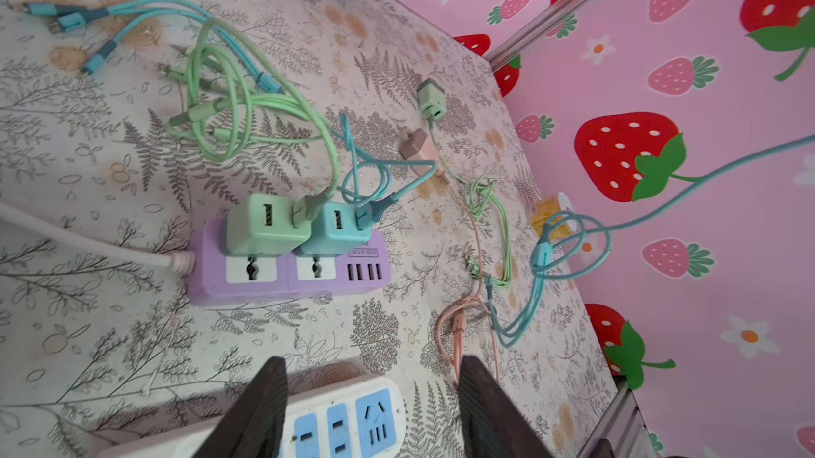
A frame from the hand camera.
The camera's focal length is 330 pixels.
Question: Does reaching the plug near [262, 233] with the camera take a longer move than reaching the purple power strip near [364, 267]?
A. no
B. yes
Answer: A.

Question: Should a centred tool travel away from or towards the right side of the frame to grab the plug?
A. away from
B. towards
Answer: A.

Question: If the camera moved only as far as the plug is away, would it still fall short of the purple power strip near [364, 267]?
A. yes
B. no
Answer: A.

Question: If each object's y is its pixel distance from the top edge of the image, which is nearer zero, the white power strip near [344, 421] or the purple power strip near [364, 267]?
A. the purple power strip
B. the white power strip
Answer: A.

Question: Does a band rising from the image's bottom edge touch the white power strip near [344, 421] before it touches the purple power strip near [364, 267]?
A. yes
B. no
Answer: A.

